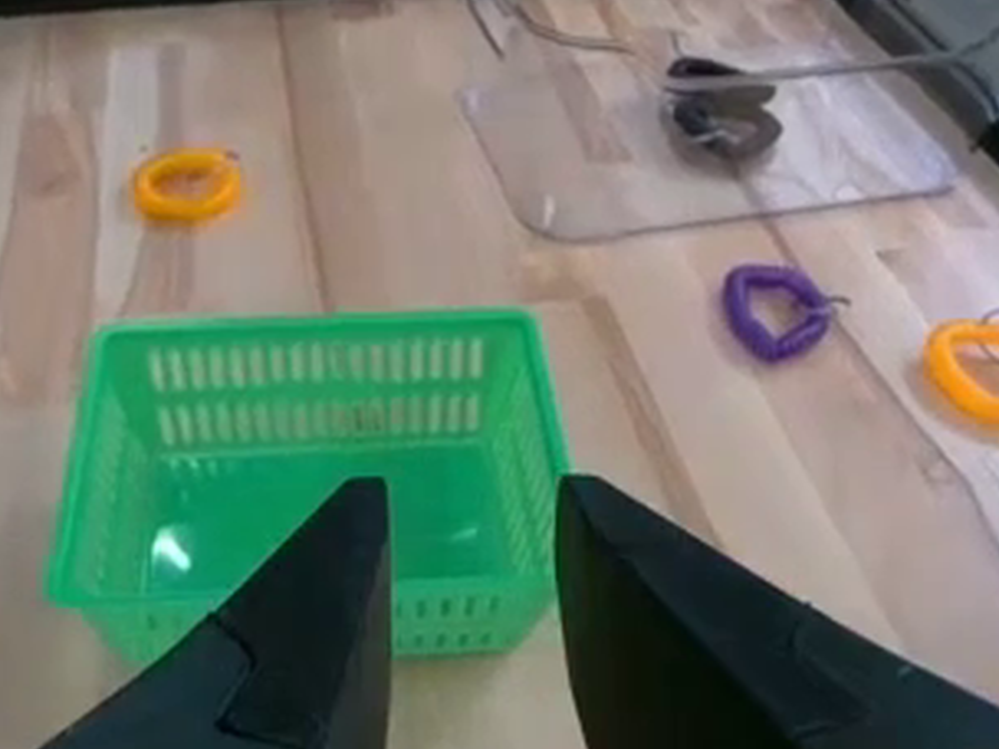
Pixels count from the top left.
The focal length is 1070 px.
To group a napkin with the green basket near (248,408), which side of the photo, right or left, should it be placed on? left
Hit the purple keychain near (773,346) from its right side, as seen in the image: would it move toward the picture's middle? yes
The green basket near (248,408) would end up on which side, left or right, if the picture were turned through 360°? left
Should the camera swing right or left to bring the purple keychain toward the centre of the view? right
